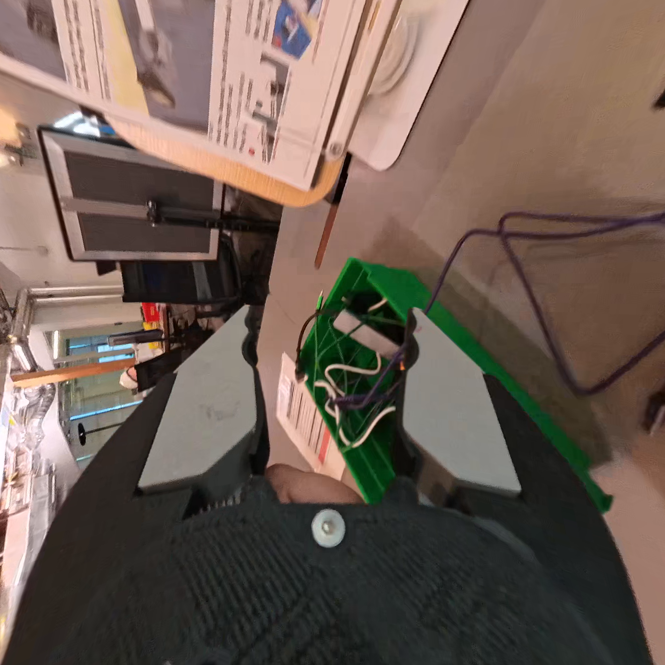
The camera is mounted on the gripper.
Q: Which is farther out, point (593, 324) or point (244, 468)?
A: Point (593, 324).
Q: Estimate the camera's range to point (13, 505).
A: Approximately 4798 mm.
Q: Work out which of point (605, 67) and point (450, 149) is closer to the camera.
A: Point (605, 67).
Q: What's the straight distance from point (593, 324) over to point (244, 468)?
A: Approximately 292 mm.
Q: Please give distance of point (450, 149) from point (517, 286).
A: Approximately 166 mm.
Q: What distance is point (517, 286) from the camera at?
A: Approximately 274 mm.
Q: Length of the straight line joining point (605, 67) and point (179, 126)?
A: Approximately 356 mm.
